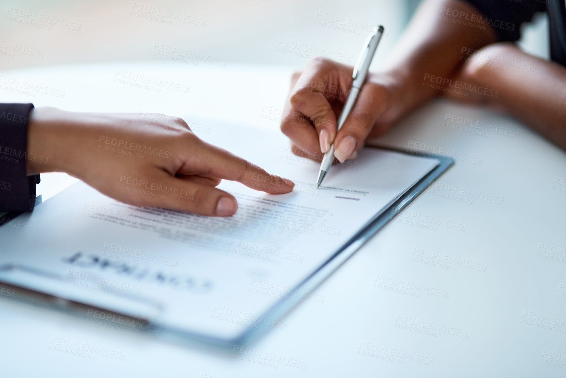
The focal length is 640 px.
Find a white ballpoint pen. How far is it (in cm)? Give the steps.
Position in the image: (352, 94)
Opposite edges: (316, 187), (380, 26)
Size in pixels = √((380 - 316)² + (187 - 26)²) = 173 px
Real size ≈ 12.9 cm
Depth = focal length · real size / size in pixels = 640 · 12.9 / 173 = 47.7 cm
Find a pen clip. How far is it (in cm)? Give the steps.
Position in the image: (362, 56)
Opposite edges: (352, 78), (373, 33)
Size in pixels = √((373 - 352)² + (78 - 33)²) = 50 px
Real size ≈ 3.7 cm
Depth = focal length · real size / size in pixels = 640 · 3.7 / 50 = 47.4 cm
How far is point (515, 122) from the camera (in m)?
0.510
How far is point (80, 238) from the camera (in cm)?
36.9
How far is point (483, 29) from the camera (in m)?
0.595
